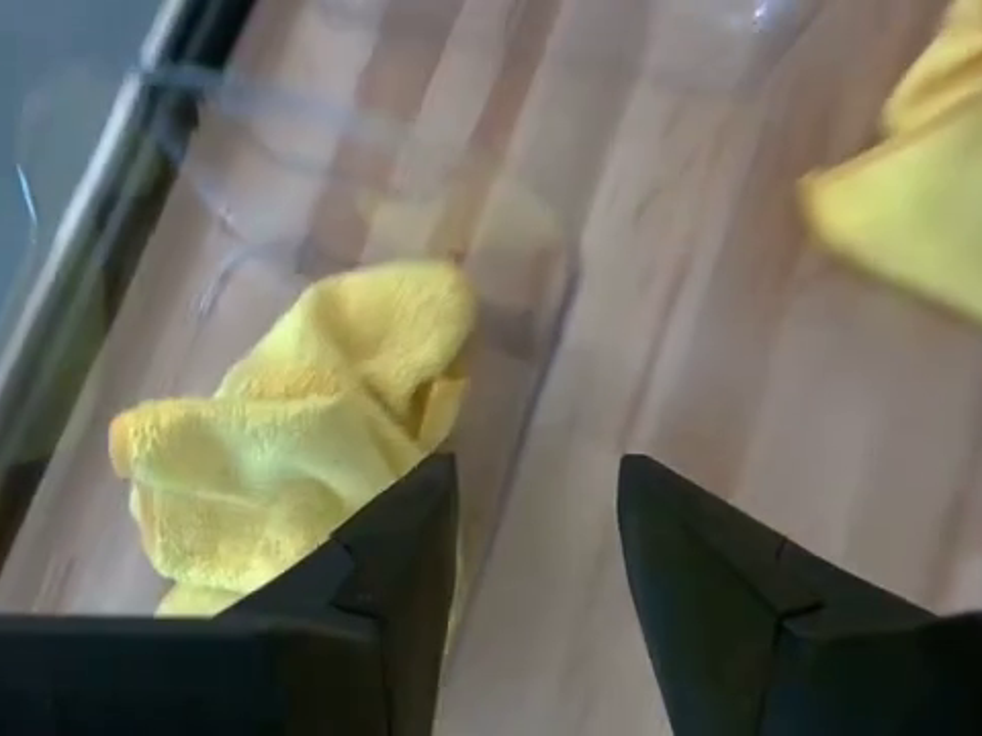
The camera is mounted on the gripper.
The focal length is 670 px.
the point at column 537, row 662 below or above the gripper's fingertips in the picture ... below
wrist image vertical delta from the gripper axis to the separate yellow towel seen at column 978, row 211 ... up by 2.9 centimeters
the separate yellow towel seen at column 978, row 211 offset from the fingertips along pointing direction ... 15.3 centimeters
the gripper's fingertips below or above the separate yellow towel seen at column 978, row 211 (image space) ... below
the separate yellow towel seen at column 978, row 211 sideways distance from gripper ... right by 17.2 centimeters
